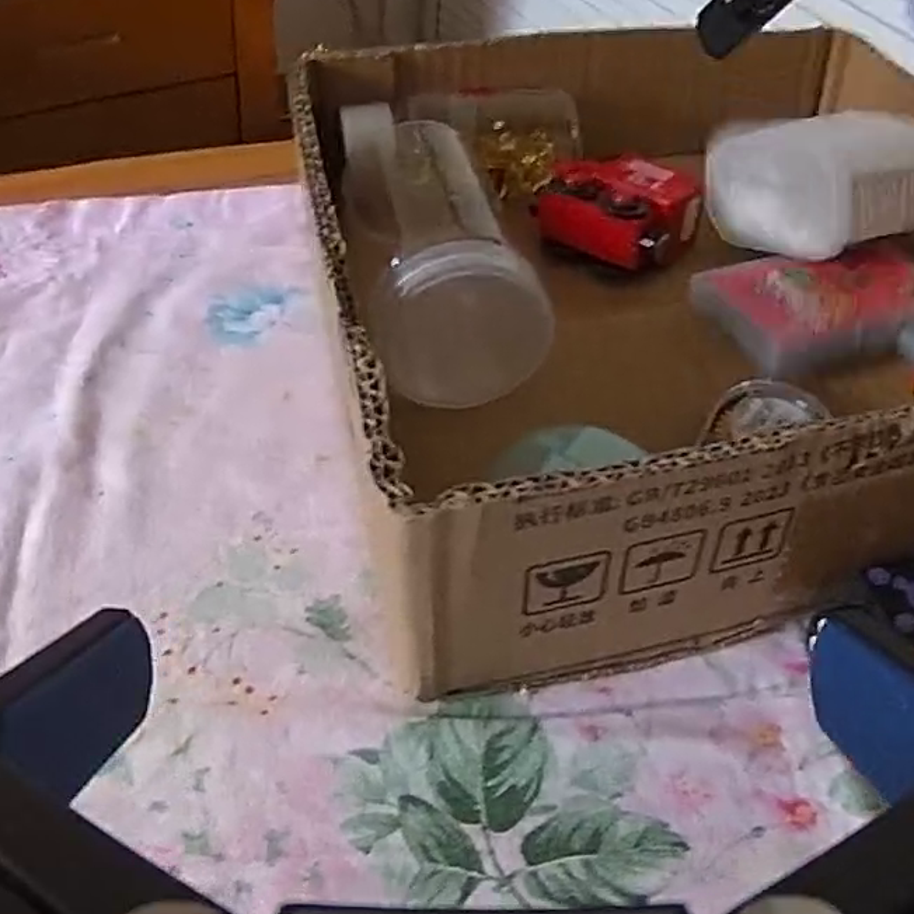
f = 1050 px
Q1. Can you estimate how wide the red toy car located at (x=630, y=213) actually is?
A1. 2.3 inches

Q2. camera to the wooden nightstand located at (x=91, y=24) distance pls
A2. 41.4 inches

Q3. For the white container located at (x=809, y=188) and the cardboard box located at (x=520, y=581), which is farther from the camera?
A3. The white container

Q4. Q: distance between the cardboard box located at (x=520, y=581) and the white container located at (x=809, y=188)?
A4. 7.5 inches

